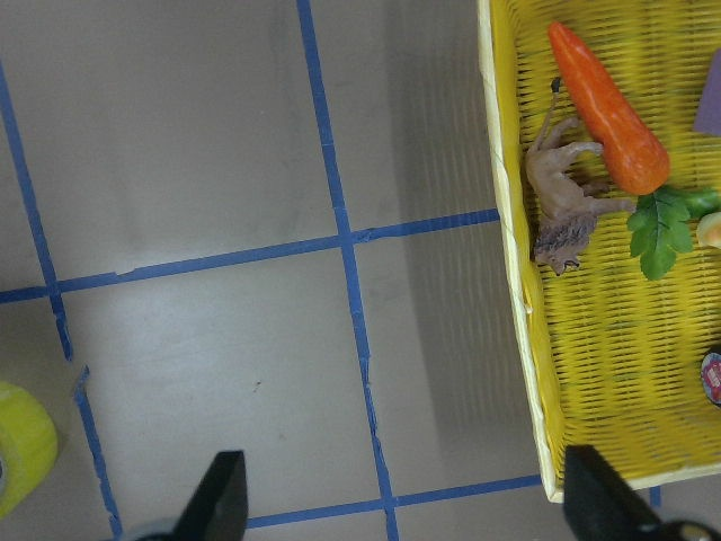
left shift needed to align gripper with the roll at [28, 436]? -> yes
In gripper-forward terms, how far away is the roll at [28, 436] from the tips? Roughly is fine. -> The roll at [28, 436] is 10 inches ahead.
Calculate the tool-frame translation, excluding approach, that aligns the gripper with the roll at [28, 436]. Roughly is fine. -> It's 11 inches left and 4 inches down.
